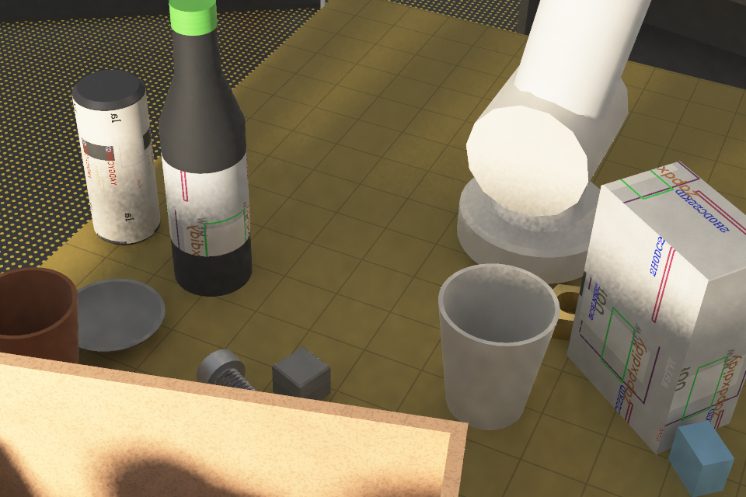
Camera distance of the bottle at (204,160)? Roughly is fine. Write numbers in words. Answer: Seventy-six centimetres
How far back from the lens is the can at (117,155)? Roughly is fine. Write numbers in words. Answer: Eighty-three centimetres
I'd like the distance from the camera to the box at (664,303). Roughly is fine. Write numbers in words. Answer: Sixty-eight centimetres
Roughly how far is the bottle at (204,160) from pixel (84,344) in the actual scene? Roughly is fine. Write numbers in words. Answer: Sixteen centimetres
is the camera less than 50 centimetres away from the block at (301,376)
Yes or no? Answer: No
